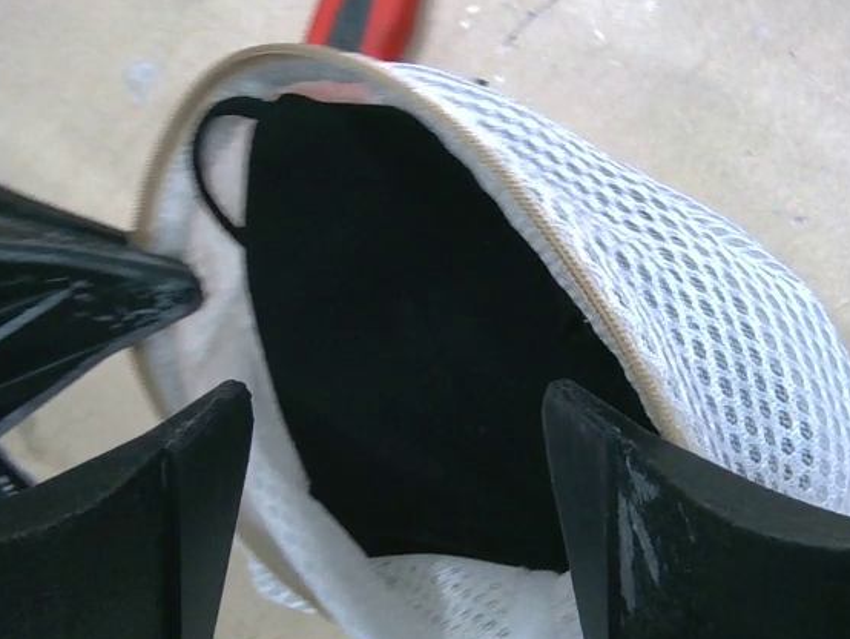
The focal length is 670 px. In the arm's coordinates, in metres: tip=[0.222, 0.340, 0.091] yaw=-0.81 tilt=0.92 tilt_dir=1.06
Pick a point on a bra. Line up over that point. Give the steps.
Bra: pixel (399, 331)
Where the gripper would land: (427, 383)
Offset right in the picture ~ -0.005 m
Offset up in the picture ~ 0.013 m
Picture right, in the arm's axes = (cos(yaw), sin(yaw)) = (cos(-0.81), sin(-0.81)) = (0.689, -0.724)
Picture up, in the arm's axes = (-sin(yaw), cos(yaw)) = (0.724, 0.689)
Move = offset right * picture right + offset up * picture up = -0.005 * (0.689, -0.724) + 0.013 * (0.724, 0.689) = (0.006, 0.013) m
New position = tip + move = (0.222, 0.340) + (0.006, 0.013) = (0.228, 0.353) m
Distance to move = sqrt(0.006**2 + 0.013**2) = 0.014 m
Lined up already (within 0.02 m)? 0.014 < 0.02, so yes
